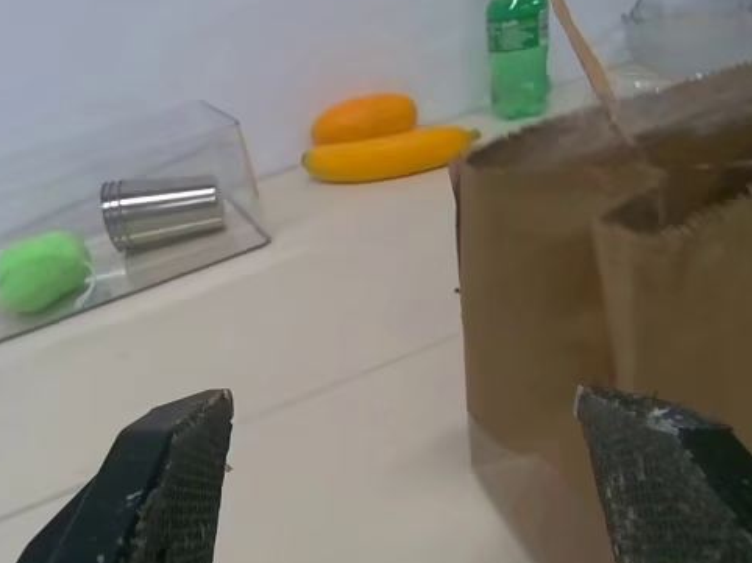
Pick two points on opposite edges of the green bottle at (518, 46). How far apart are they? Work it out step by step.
Physical size ≈ 6.0 cm
Edges: (489, 47), (548, 46)
Apparent size = √((548 - 489)² + (47 - 46)²) = 59 px
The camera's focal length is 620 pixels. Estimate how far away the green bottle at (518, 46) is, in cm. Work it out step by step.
Depth = focal length × physical size / apparent size = 620 × 6.0 / 59 = 63.1 cm
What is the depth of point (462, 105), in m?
0.709
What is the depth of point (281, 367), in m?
0.342
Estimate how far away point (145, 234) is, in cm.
50.6
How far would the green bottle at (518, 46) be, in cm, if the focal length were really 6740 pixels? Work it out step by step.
Depth = focal length × physical size / apparent size = 6740 × 6.0 / 59 = 685.4 cm
